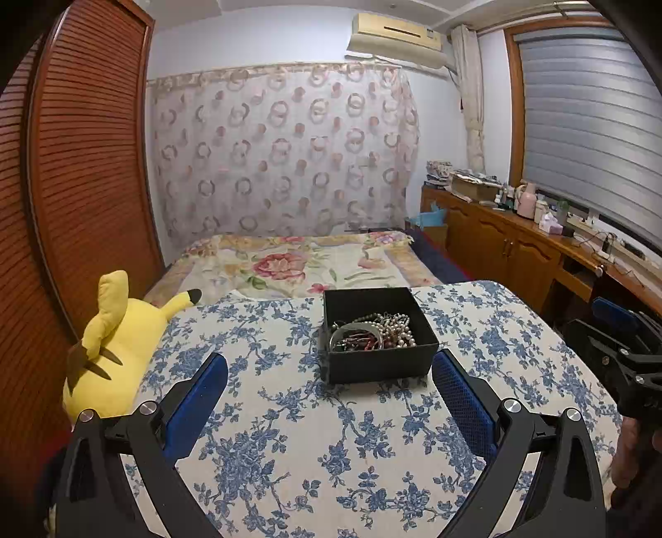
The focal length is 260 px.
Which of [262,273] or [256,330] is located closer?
[256,330]

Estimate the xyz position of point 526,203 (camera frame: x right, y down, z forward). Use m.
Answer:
(1.311, -0.523, 1.277)

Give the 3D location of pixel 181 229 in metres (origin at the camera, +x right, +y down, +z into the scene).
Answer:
(-1.327, -0.460, 1.945)

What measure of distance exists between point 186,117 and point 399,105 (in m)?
1.807

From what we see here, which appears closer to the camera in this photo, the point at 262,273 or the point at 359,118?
the point at 262,273

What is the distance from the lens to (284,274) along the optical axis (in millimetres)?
1122

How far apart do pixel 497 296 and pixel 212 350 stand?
538 millimetres

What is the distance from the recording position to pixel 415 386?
0.926 ft

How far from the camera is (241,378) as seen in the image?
0.291 metres

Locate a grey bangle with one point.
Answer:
[356,331]

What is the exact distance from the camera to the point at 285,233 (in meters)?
2.178

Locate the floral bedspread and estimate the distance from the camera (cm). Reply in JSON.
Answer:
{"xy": [298, 260], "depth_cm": 126.2}

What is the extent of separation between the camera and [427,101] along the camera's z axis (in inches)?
70.45

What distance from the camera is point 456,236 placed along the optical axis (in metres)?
1.802

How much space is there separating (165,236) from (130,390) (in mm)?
1990

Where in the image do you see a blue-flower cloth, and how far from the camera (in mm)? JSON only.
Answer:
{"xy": [290, 435], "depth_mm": 227}

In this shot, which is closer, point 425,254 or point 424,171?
point 425,254

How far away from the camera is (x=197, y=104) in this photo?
4.852 feet

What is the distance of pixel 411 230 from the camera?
5.351 ft

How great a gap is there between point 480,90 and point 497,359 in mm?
2380
